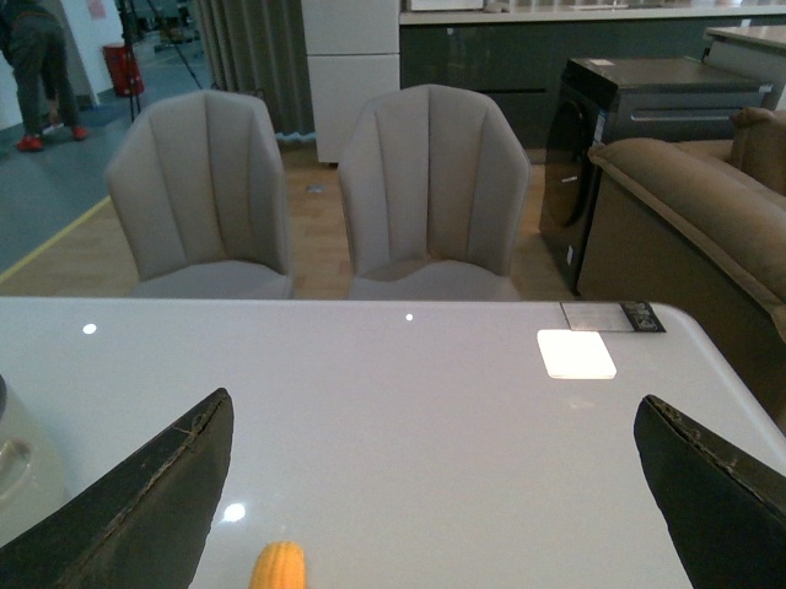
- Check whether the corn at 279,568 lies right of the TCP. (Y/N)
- N
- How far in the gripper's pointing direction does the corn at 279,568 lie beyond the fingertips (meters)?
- Estimated 0.141 m.
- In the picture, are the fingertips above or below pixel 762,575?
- In the picture, the fingertips are above pixel 762,575.
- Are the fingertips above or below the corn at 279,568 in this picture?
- In the picture, the fingertips are above the corn at 279,568.
